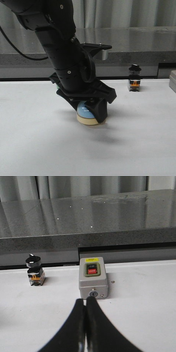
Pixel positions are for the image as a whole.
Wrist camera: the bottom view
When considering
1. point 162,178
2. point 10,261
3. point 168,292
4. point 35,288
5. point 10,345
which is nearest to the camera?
point 10,345

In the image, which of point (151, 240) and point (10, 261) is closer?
point (151, 240)

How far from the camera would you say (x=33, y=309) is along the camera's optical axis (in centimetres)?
37.7

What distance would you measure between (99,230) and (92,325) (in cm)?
40.8

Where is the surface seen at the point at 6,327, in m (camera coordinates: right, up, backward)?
(-0.145, -0.114, -0.340)

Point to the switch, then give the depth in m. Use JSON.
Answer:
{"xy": [35, 270], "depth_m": 0.427}

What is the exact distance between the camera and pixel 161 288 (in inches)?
15.68

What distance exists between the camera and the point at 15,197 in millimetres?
941

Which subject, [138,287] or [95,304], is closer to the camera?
[95,304]

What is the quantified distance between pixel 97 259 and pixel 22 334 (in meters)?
0.21

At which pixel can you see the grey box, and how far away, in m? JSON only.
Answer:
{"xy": [93, 277], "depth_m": 0.371}

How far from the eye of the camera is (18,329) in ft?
1.09

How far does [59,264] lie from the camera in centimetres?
52.0

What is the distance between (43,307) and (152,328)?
0.20 metres

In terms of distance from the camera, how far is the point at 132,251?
19.33 inches

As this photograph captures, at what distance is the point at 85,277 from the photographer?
14.76 inches

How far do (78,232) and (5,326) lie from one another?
0.26 m

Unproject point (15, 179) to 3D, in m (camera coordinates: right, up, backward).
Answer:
(-0.347, 0.404, -0.904)

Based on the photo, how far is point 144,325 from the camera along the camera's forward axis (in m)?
0.32
